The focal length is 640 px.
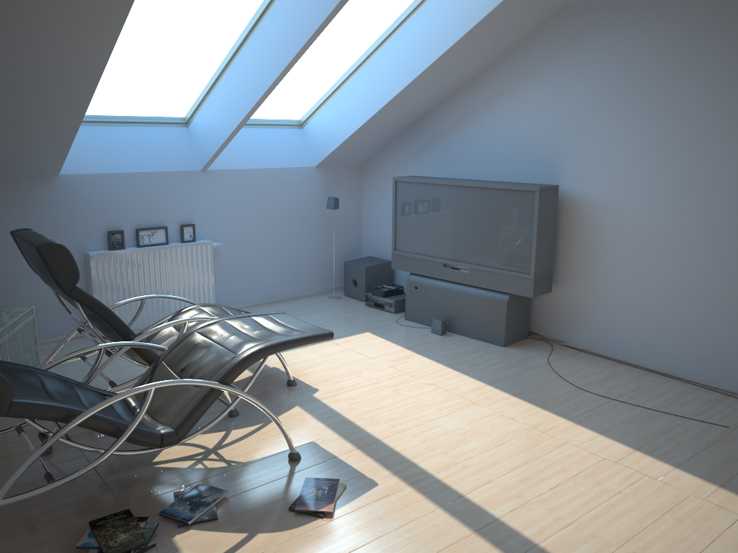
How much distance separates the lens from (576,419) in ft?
14.1

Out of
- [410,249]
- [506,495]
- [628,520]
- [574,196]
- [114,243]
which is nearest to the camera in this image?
[628,520]

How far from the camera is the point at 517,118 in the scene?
19.2 feet

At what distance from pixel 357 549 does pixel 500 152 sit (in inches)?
165

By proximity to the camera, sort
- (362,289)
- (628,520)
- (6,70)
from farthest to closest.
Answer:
1. (362,289)
2. (6,70)
3. (628,520)

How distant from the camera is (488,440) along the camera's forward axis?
157 inches

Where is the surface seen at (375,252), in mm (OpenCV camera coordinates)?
(74, -292, 7736)

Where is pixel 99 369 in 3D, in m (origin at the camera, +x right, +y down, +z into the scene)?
(-1.65, 0.57, 3.90)

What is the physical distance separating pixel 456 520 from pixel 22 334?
11.9 ft

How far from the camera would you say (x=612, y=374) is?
5.11 meters

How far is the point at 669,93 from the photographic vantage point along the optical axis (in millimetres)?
4775

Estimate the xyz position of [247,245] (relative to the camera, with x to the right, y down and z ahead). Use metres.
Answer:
(-1.31, -0.34, 6.90)

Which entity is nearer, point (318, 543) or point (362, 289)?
point (318, 543)

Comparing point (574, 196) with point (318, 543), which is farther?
point (574, 196)

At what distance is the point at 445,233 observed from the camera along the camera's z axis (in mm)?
6107

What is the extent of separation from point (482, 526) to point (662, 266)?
287cm

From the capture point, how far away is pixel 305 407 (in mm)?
4445

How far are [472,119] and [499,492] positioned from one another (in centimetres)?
396

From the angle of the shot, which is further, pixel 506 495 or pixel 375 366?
pixel 375 366

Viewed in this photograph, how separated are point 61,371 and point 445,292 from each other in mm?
3413

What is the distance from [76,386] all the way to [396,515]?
1.86 metres

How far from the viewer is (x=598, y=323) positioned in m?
5.49

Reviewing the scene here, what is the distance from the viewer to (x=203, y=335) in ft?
12.7
